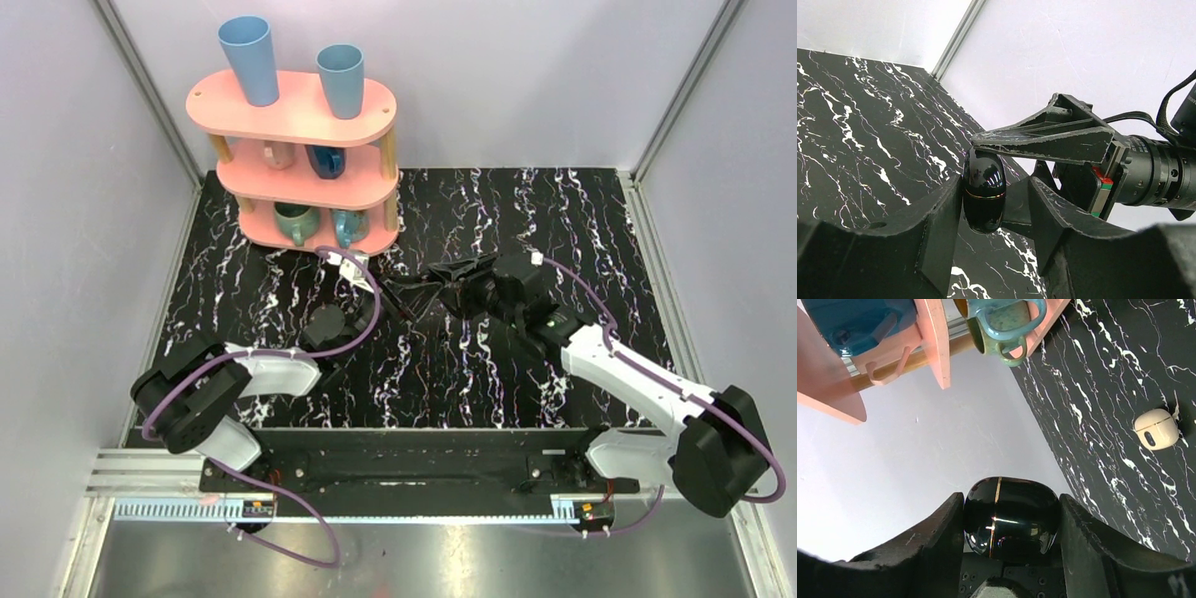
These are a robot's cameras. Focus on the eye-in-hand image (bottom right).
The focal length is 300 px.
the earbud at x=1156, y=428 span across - 4.5 cm
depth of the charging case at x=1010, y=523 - 12.9 cm
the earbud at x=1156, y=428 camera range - 32.5 cm
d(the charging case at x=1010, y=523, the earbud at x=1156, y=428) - 25.7 cm
